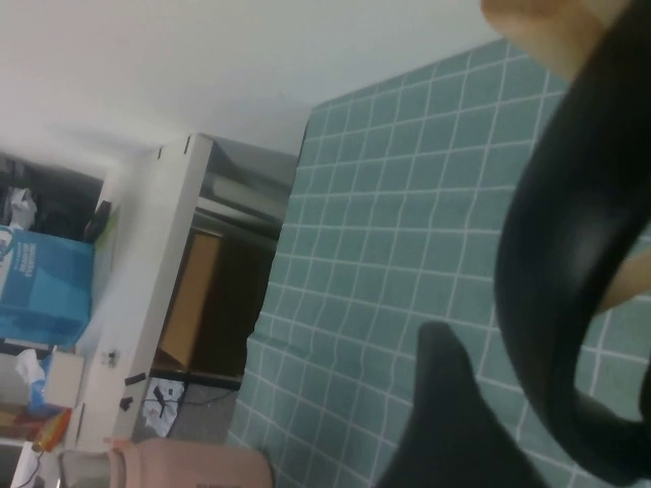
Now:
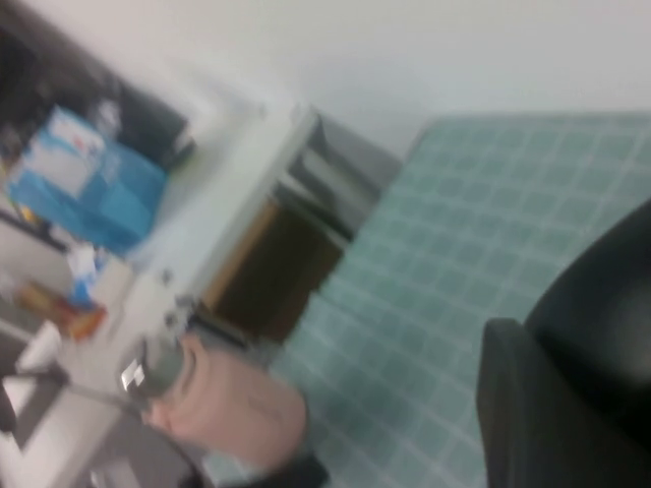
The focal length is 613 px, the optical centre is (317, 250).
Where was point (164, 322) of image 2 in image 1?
[120, 406]
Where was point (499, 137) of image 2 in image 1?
[376, 109]
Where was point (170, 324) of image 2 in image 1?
[127, 407]
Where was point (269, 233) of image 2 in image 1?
[221, 267]
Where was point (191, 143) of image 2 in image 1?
[106, 205]
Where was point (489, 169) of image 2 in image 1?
[376, 146]
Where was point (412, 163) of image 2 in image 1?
[304, 162]
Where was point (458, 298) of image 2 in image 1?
[380, 299]
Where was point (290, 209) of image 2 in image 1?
[235, 236]
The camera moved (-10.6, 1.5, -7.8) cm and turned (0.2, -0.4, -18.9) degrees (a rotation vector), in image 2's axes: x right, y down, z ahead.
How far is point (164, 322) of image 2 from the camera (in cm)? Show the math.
Match in image 1: (120, 406)
Lens distortion: small
Corrected for the turn = (120, 406) rotated by (-0.2, 0.4, 18.9) degrees = (84, 336)
Shift in x = 84 − 164 = -80 px
Pixels from centre = 84 − 317 = -233 px
Depth = (focal length × move right − pixels from centre × move ahead) / shift = (613 × (-10.6) − (-233) × (-7.8)) / (-80) = (-6497.8 − 1817.4) / (-80) = -8315.2 / (-80) = 103.9 cm
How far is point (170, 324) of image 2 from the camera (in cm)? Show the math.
Match in image 1: (127, 407)
Lens distortion: small
Corrected for the turn = (127, 407) rotated by (-0.2, 0.4, 18.9) degrees = (91, 340)
Shift in x = 91 − 170 = -79 px
Pixels from centre = 91 − 317 = -226 px
Depth = (focal length × move right − pixels from centre × move ahead) / shift = (613 × (-10.6) − (-226) × (-7.8)) / (-79) = (-6497.8 − 1762.8) / (-79) = -8260.6 / (-79) = 104.6 cm
